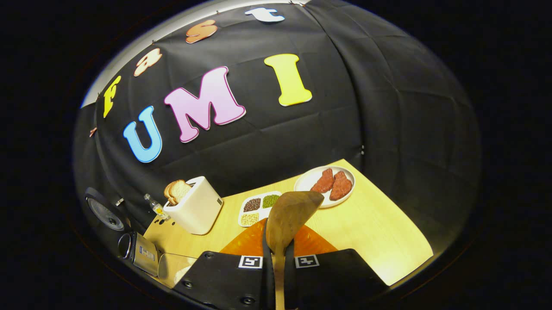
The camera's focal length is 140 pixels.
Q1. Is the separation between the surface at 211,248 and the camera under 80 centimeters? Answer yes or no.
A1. Yes.

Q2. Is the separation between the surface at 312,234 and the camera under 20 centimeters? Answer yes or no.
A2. Yes.

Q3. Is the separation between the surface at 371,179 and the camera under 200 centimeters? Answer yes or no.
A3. Yes.

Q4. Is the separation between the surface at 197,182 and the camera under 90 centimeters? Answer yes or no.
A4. Yes.

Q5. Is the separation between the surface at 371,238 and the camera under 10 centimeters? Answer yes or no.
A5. No.

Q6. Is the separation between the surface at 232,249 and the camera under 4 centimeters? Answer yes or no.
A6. No.

